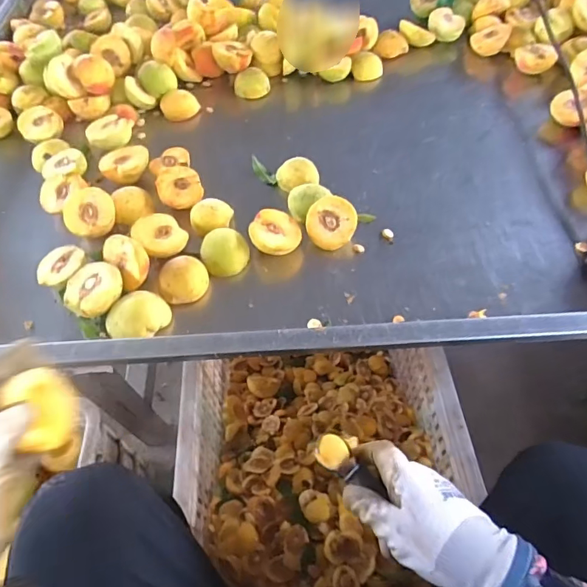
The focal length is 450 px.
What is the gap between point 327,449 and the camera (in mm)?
407

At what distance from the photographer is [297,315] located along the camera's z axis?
0.52 meters

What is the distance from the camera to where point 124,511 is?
0.39 m

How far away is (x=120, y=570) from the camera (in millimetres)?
364

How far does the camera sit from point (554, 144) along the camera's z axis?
2.237ft

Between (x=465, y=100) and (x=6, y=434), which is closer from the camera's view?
(x=6, y=434)

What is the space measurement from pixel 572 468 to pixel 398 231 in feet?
1.02

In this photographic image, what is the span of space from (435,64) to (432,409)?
59.3 centimetres

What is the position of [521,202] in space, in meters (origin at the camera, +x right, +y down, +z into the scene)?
(0.299, -0.120, 0.594)

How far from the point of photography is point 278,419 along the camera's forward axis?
740mm

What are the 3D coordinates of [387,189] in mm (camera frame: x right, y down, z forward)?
(128, -141, 616)

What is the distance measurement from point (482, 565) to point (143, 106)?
737mm

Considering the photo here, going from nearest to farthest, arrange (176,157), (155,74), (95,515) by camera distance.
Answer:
(95,515) → (176,157) → (155,74)

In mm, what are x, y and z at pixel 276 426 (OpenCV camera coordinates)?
(-28, 214, 730)

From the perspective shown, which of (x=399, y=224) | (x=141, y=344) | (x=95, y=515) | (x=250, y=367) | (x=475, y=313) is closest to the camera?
(x=95, y=515)

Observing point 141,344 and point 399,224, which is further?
point 399,224

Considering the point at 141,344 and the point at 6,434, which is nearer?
the point at 6,434

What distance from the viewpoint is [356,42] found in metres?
0.80

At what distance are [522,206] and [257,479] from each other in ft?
1.68

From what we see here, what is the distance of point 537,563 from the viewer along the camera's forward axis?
0.31 m

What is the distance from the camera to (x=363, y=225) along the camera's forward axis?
584mm

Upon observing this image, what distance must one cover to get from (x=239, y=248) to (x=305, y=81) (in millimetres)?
419

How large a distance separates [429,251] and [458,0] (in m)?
0.61
